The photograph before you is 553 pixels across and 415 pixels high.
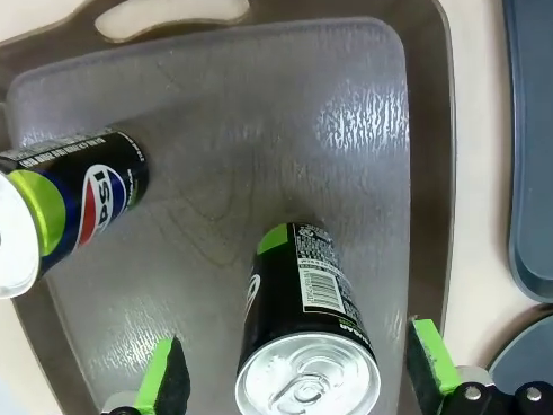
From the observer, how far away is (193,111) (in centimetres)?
21.9

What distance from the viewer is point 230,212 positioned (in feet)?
0.778

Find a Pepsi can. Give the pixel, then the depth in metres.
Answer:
(301, 324), 0.131 metres

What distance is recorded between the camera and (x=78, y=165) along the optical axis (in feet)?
0.503

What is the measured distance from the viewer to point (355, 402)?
0.136 m

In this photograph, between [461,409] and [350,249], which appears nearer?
[461,409]

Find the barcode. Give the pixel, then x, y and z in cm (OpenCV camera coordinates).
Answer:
(322,291), at (1.8, 3.2, 15.2)

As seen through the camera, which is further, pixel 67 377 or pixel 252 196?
pixel 67 377

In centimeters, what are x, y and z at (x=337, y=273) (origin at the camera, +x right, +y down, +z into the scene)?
(2.7, 2.9, 17.5)

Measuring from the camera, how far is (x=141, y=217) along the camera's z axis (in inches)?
9.43

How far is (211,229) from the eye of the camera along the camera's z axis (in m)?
0.241

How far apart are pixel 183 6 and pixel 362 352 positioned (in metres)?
0.191

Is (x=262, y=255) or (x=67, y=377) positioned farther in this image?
(x=67, y=377)

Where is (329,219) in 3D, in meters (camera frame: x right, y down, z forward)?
(0.031, 0.007, 0.238)

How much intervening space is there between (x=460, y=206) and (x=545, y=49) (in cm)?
11.6

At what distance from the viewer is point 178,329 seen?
26.5 cm

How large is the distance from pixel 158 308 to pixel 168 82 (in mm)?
145

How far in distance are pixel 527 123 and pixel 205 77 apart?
0.194 m

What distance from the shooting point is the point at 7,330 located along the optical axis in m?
0.282
